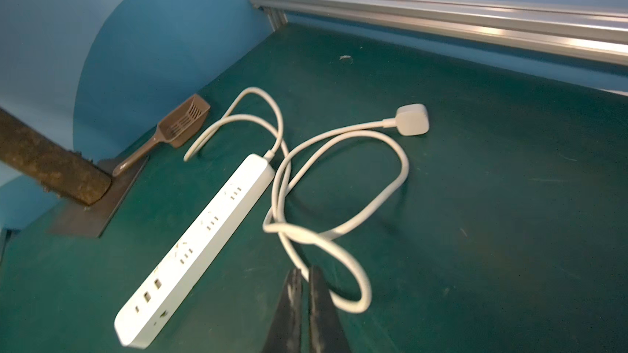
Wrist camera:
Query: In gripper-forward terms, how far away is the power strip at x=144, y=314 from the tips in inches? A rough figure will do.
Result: Looks like 4 inches.
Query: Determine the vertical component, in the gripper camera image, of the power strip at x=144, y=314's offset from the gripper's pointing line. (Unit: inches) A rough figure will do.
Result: Looks like 7 inches down.
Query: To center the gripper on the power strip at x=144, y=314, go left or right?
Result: From what I can see, left.
